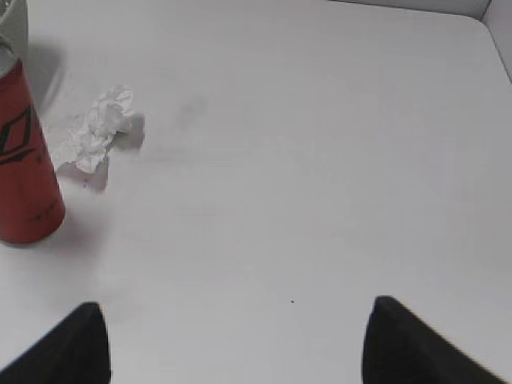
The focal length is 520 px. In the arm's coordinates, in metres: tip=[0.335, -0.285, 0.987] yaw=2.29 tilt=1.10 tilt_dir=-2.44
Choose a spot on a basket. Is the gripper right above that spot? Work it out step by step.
Basket: pixel (2, 16)
Going straight down, the gripper lands: below the image
Offset right in the image ≈ -0.185 m
Offset up in the image ≈ 0.357 m
Image right, in the arm's axes = (cos(yaw), sin(yaw)) = (cos(2.29), sin(2.29)) = (-0.659, 0.752)
Image up, in the arm's axes = (-sin(yaw), cos(yaw)) = (-0.752, -0.659)
Move = offset right · image right + offset up · image up = -0.185 · (-0.659, 0.752) + 0.357 · (-0.752, -0.659) = (-0.147, -0.374) m
Target = tip + move = (0.335, -0.285) + (-0.147, -0.374) = (0.188, -0.659) m
Length of the move = √((-0.147)² + (-0.374)²) = 0.402 m
Lined up (within 0.02 m)? 0.402 ≥ 0.02, so no
